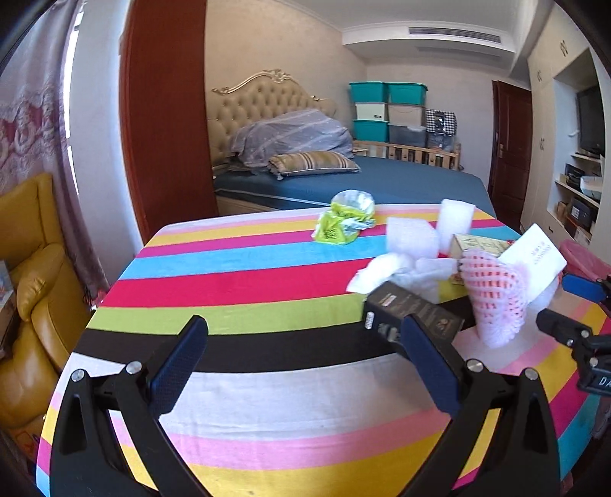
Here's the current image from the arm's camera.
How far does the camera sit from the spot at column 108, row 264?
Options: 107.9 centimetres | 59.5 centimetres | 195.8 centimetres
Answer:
107.9 centimetres
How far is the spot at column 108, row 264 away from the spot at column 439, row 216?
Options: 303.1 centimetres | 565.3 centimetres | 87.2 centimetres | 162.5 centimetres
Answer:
162.5 centimetres
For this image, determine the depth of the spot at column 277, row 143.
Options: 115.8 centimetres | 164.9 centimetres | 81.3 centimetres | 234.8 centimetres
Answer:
164.9 centimetres
